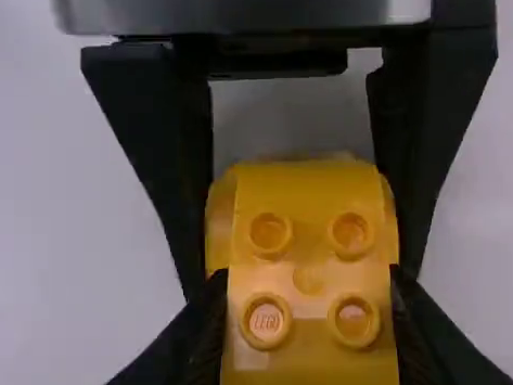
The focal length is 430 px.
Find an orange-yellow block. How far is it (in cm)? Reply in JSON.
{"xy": [303, 232], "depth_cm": 8.8}
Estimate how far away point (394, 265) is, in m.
0.089
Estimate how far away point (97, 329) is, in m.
0.134
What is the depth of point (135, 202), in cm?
15.6
